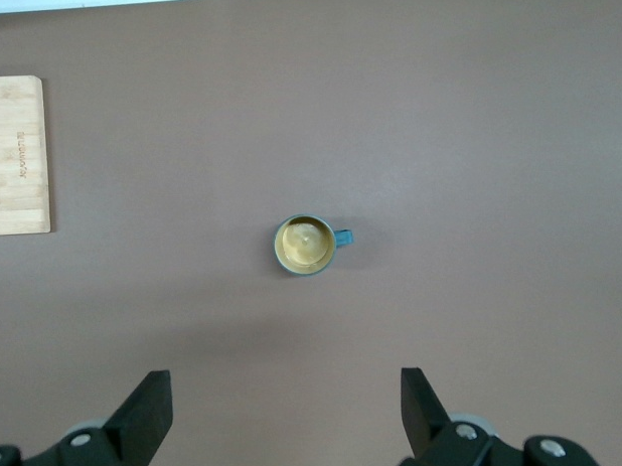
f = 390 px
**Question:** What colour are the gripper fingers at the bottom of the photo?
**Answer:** The gripper fingers are black.

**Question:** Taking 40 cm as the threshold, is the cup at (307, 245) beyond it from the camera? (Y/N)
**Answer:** Y

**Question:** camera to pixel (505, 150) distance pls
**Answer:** ~60.1 cm

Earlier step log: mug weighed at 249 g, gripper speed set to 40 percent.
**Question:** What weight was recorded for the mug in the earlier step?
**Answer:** The mug's recorded weight was 249 g.

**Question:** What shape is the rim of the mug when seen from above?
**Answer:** Round, like a circle

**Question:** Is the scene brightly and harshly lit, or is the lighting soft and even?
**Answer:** The lighting is soft and fairly even, with only faint shadows.

